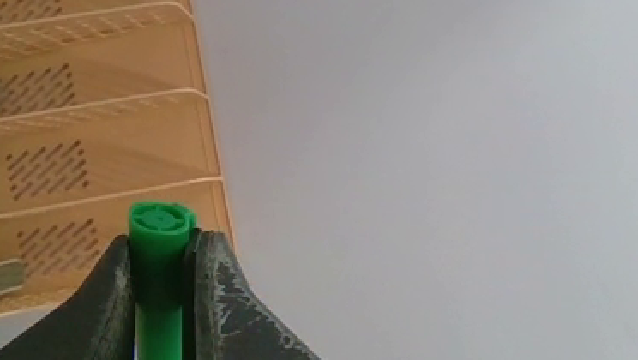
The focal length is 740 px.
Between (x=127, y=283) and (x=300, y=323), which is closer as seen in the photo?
(x=127, y=283)

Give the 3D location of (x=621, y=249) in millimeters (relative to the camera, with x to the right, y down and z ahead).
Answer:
(259, 58, 687)

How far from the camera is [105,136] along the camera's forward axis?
712mm

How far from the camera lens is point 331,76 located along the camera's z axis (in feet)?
2.332

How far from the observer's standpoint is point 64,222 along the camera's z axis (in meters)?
0.714

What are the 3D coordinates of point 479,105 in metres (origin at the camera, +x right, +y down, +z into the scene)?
(0.143, -0.070, 0.698)

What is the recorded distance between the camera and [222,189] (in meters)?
0.706

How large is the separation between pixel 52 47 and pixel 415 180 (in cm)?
37.7

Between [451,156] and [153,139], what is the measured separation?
11.13 inches

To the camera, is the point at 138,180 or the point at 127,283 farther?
the point at 138,180

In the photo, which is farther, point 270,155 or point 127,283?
point 270,155

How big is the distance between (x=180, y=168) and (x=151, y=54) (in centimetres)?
11.8

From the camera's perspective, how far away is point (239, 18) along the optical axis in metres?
0.719

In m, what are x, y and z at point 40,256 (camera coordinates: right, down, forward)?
(-0.279, 0.077, 0.714)

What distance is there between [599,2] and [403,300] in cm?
32.1

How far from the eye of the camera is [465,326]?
69.9 cm

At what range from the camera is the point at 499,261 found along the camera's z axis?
2.285 feet

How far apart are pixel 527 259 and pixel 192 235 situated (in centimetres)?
59.8

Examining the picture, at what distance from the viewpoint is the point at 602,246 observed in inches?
27.11

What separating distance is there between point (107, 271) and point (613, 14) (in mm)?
661

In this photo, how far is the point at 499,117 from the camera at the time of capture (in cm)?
69.7
